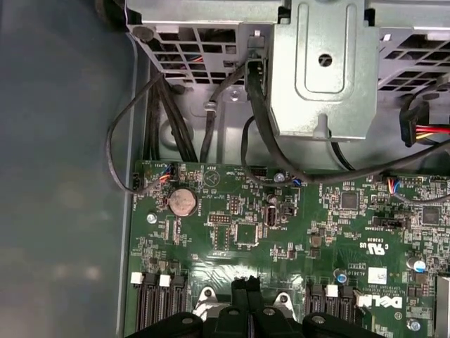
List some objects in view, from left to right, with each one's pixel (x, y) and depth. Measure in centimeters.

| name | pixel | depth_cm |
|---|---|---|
| silver screw | [151, 217] | 21.0 |
| black cable | [173, 113] | 22.1 |
| green circuit board | [212, 226] | 20.9 |
| silver screw | [235, 94] | 22.3 |
| black cable | [239, 72] | 18.2 |
| black cable | [261, 115] | 13.6 |
| silver screw | [278, 177] | 20.5 |
| silver screw | [318, 320] | 10.4 |
| perforated metal drive cage | [330, 64] | 12.8 |
| black cable | [337, 151] | 20.8 |
| cylindrical capacitor | [340, 275] | 19.4 |
| black square chip | [349, 200] | 20.3 |
| silver screw | [413, 324] | 19.6 |
| cylindrical capacitor | [414, 263] | 19.1 |
| black square chip | [431, 215] | 19.8 |
| black cable | [445, 198] | 19.7 |

